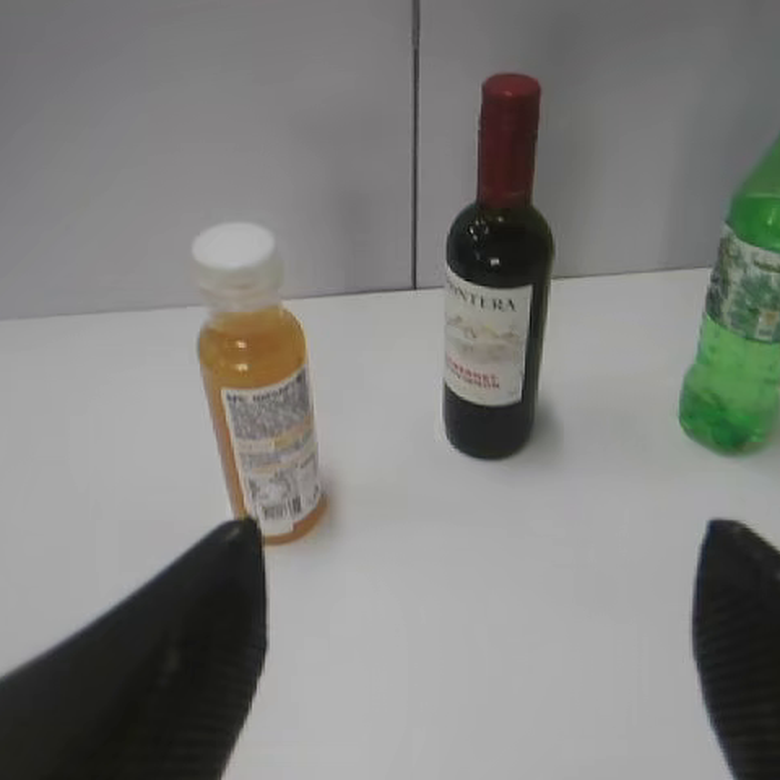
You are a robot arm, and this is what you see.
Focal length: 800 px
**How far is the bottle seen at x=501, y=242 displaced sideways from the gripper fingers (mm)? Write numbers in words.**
right: seventeen millimetres

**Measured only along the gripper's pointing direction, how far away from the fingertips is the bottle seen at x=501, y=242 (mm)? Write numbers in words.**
two hundred ninety-nine millimetres

